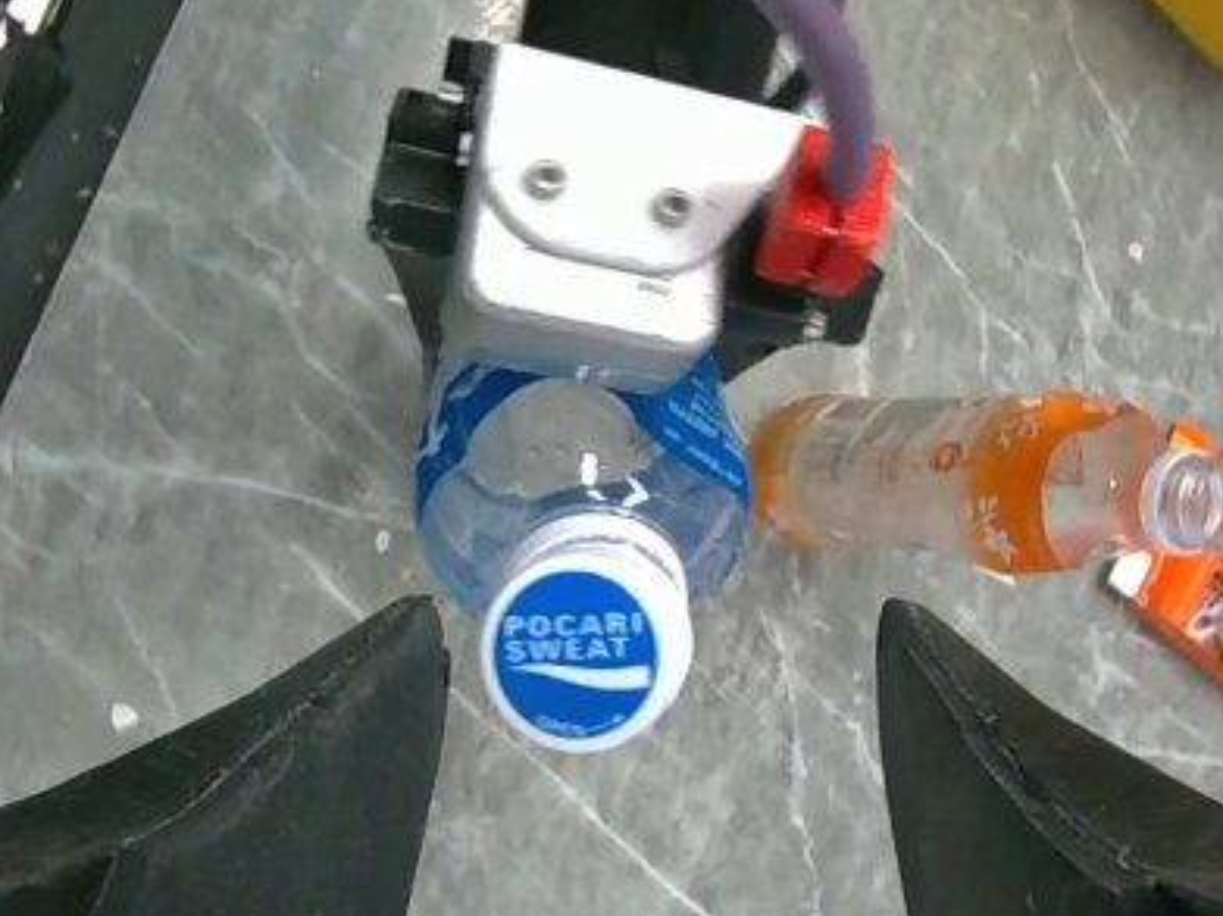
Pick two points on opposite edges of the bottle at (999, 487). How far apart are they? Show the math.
Physical span ≈ 5.5 cm
Edge pixels: (997, 403), (1001, 572)
Span in pixels = √((1001 - 997)² + (572 - 403)²) = 169 px
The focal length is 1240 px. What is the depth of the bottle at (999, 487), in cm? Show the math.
Distance = focal length × physical span / span in pixels = 1240 × 5.5 / 169 = 40.4 cm
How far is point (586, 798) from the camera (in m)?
0.506
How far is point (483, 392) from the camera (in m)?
0.221
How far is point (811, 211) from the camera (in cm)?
17.6
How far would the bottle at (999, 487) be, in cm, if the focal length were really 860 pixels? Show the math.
Distance = focal length × physical span / span in pixels = 860 × 5.5 / 169 = 28.0 cm
